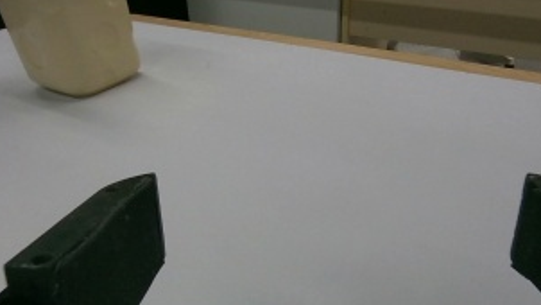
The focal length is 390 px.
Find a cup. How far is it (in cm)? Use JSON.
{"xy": [67, 22], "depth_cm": 31.3}
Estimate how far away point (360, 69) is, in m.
0.399
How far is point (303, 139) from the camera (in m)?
0.284
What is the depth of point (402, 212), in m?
0.215
